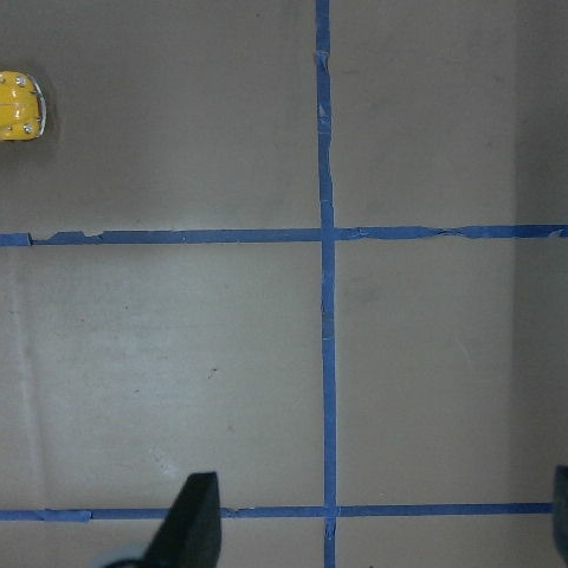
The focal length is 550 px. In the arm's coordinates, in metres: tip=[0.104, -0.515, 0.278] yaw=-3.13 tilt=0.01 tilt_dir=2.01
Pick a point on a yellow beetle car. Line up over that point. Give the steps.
Yellow beetle car: pixel (1, 103)
Spot straight below the gripper: (356, 312)
Error right in the picture ~ -0.245 m
Error up in the picture ~ 0.161 m
Picture right, in the arm's axes = (cos(yaw), sin(yaw)) = (cos(-3.13), sin(-3.13)) = (-1.000, -0.012)
Picture up, in the arm's axes = (-sin(yaw), cos(yaw)) = (0.012, -1.000)
Move = error right * picture right + error up * picture up = -0.245 * (-1.000, -0.012) + 0.161 * (0.012, -1.000) = (0.247, -0.158) m
Goal = tip + move = (0.104, -0.515) + (0.247, -0.158) = (0.351, -0.673) m
Distance to move = sqrt(0.247**2 + (-0.158)**2) = 0.293 m
Lined up before moving (within 0.02 m)? 0.293 >= 0.02, so no
